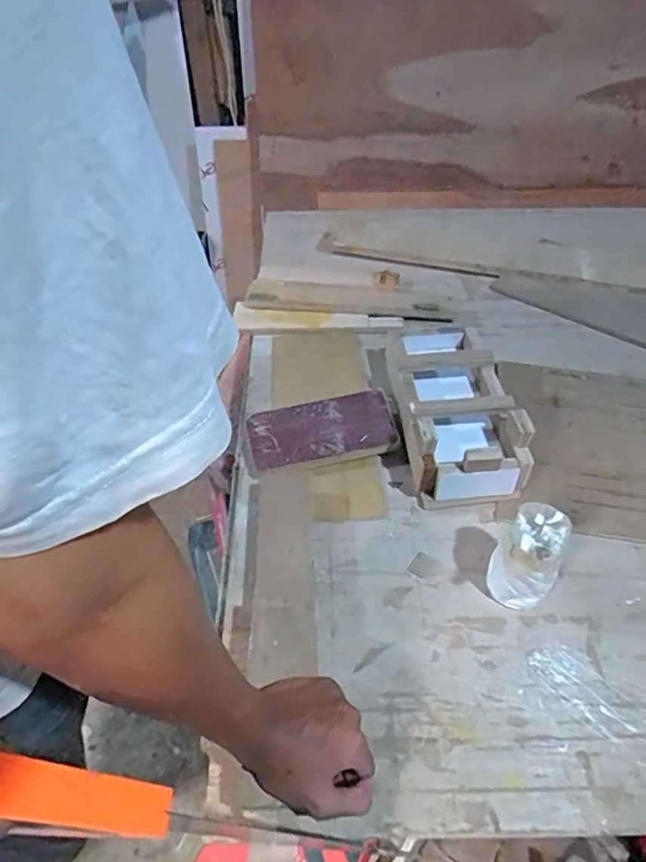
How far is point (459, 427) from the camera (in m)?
0.722
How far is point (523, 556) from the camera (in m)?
0.541
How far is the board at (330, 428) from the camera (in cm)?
74.8
